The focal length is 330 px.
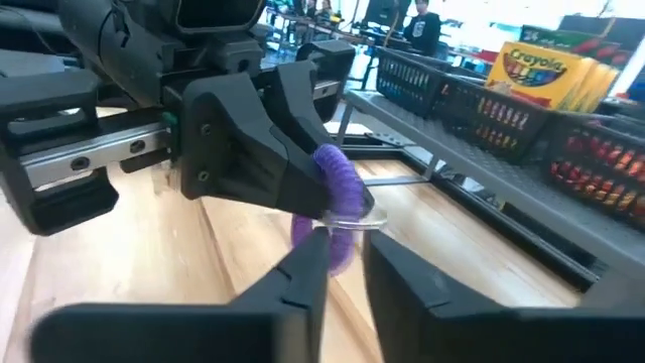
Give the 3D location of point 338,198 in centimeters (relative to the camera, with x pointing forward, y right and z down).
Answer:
(13.2, 0.7, 0.6)

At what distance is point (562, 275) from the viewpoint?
40.4 centimetres

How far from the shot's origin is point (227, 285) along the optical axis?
271 millimetres

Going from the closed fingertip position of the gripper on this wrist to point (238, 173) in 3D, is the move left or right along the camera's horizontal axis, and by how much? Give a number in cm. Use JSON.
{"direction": "left", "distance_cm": 4.8}

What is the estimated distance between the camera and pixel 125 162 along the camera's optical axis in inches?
5.39

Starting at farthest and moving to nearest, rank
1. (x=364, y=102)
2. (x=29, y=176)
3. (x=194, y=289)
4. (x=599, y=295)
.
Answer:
1. (x=364, y=102)
2. (x=194, y=289)
3. (x=599, y=295)
4. (x=29, y=176)

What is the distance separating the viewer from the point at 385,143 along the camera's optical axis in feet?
2.110

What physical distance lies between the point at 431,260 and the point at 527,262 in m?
0.149

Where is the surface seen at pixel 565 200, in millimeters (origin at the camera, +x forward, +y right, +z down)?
(241, 184, 12)

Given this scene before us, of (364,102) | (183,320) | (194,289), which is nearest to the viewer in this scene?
(183,320)

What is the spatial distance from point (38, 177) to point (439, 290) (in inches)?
4.93

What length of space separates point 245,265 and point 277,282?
0.794 feet

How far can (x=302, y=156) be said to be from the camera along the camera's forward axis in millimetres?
136

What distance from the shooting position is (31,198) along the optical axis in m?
0.109

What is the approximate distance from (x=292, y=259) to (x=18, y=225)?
0.313m

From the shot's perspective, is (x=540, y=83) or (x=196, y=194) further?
(x=540, y=83)

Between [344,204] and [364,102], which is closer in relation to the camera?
[344,204]

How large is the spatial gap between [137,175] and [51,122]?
0.291 metres

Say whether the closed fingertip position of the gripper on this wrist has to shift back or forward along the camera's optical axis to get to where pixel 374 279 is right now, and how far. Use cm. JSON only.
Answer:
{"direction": "back", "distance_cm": 2.3}

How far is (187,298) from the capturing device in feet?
0.819

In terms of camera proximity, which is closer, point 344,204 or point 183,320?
point 183,320

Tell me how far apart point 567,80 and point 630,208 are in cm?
12.4

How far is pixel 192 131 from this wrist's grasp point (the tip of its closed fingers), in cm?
7.5

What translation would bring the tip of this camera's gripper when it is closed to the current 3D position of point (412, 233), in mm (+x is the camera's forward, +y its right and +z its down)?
(305, 108, 44)

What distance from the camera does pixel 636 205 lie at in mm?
218

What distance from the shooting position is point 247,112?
0.134 metres

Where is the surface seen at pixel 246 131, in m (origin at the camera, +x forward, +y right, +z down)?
(0.130, -0.029, -0.021)
